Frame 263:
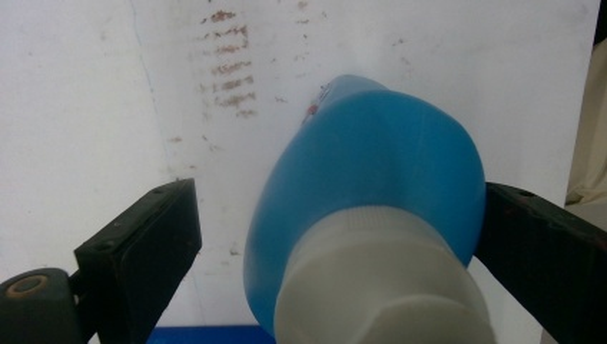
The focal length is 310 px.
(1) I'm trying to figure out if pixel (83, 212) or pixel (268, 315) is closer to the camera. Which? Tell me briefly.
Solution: Pretty sure it's pixel (268, 315).
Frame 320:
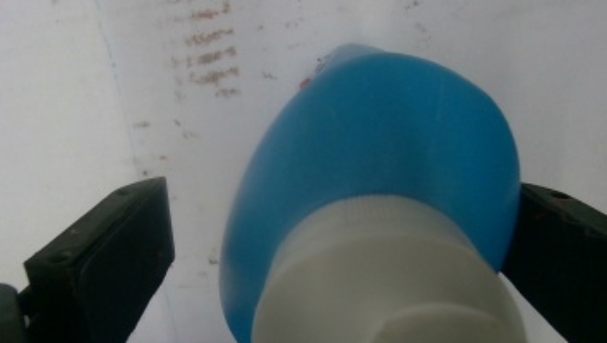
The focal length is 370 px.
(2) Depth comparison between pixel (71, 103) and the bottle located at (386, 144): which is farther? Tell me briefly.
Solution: pixel (71, 103)
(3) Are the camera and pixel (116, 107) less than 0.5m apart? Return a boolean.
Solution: True
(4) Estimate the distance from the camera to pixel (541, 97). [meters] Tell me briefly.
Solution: Pixel (541, 97) sits about 0.221m away.
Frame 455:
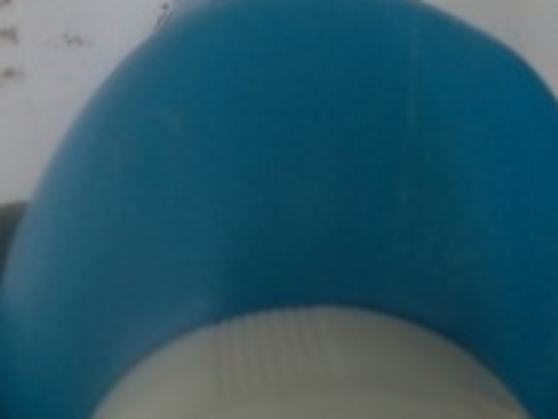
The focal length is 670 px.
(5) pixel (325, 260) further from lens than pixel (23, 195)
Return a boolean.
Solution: False
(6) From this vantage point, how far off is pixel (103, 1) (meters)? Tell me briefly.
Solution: Maybe 0.197m.
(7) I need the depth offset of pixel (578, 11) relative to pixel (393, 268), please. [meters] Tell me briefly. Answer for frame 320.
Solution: It's 0.166m farther away.
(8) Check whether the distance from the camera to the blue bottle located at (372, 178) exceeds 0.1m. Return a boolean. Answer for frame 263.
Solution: False
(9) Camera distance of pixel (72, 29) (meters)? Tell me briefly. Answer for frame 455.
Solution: It's about 0.198m away.
